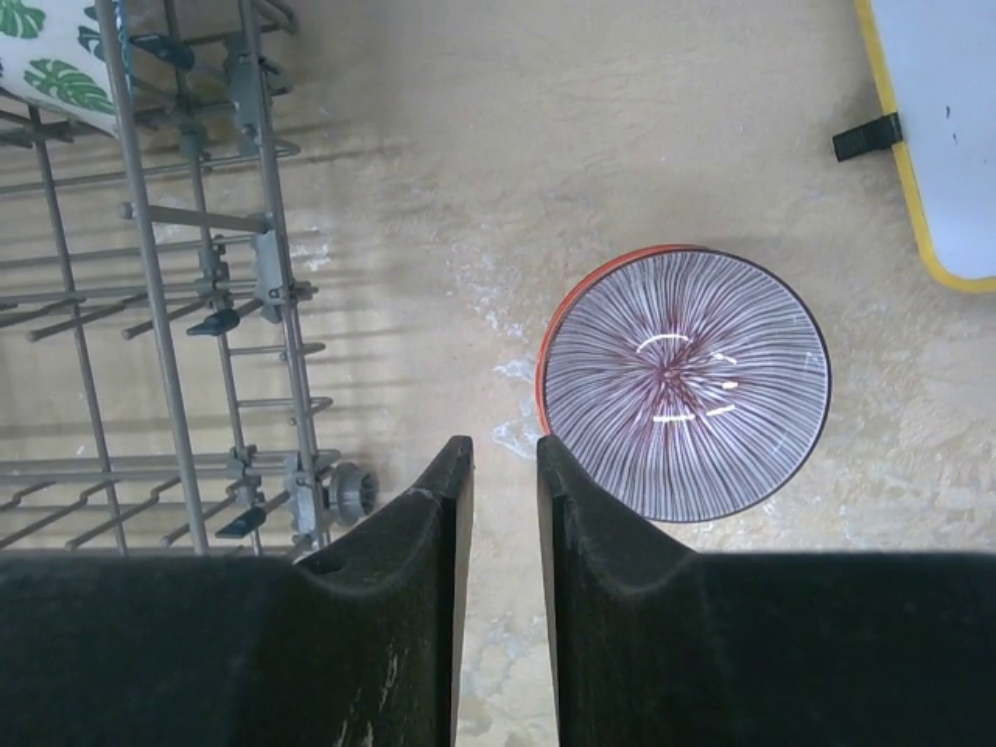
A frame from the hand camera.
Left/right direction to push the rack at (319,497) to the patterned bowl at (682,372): right.
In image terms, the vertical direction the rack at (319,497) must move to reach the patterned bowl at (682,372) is up.
